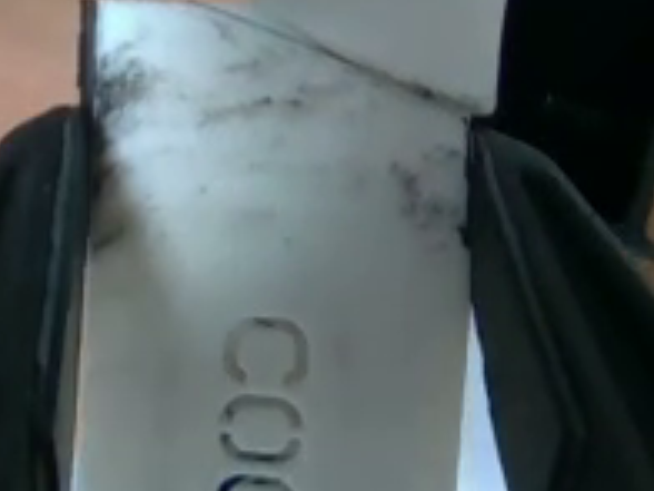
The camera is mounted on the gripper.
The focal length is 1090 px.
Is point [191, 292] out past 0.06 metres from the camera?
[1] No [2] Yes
2
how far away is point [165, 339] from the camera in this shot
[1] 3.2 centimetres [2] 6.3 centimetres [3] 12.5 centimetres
3
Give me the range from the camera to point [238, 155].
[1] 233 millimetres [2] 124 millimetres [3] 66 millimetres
2
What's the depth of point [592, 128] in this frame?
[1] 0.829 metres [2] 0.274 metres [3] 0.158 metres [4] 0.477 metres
2
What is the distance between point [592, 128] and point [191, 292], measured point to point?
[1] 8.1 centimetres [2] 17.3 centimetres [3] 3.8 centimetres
2
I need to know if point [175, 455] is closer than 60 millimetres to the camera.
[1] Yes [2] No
2
